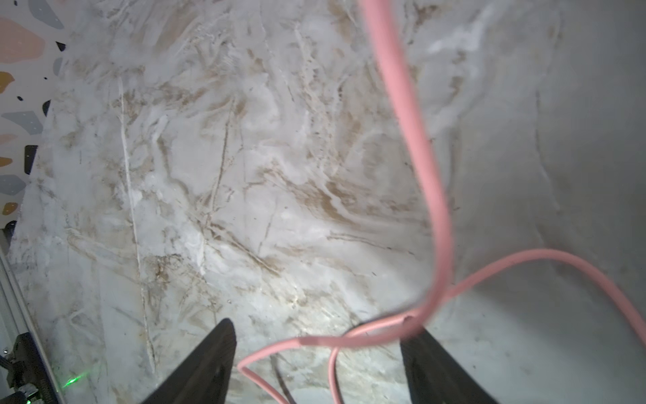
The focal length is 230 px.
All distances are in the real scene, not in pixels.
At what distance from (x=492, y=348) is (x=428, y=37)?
0.531 feet

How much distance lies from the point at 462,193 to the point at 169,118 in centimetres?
25.4

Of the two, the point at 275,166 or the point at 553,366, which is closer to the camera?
the point at 553,366

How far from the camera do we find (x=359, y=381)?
0.14 metres

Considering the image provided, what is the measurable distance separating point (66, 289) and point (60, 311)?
0.03 metres

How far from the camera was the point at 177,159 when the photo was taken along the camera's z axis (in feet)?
0.71

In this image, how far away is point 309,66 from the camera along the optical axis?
16.2 centimetres

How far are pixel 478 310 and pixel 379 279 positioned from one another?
0.05m

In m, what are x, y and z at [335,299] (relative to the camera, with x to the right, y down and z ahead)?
(0.011, 0.061, 0.149)

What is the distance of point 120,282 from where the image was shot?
0.807 feet

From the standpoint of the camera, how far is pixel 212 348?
0.247 ft

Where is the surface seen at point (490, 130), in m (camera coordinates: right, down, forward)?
(0.090, -0.034, 0.118)

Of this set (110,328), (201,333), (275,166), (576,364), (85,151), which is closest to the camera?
(576,364)

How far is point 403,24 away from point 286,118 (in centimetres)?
9.2

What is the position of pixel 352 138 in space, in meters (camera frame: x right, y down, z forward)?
(0.022, -0.038, 0.147)

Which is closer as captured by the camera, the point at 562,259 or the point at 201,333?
the point at 562,259

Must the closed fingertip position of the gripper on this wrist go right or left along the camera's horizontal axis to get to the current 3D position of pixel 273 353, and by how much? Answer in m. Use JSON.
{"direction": "left", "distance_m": 0.032}

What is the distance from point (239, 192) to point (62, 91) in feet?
1.15

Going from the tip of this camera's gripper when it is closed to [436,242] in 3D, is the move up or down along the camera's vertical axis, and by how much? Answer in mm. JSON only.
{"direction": "up", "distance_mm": 28}

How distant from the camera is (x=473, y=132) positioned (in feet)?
0.40

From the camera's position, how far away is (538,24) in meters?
0.11

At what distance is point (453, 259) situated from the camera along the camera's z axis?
123 millimetres

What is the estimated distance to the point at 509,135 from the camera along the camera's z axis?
115 millimetres

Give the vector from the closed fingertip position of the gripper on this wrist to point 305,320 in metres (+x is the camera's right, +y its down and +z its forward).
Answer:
(-0.008, 0.027, 0.063)

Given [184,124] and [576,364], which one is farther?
[184,124]

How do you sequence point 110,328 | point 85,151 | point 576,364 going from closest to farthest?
1. point 576,364
2. point 110,328
3. point 85,151

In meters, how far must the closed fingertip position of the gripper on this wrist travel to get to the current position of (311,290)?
0.06
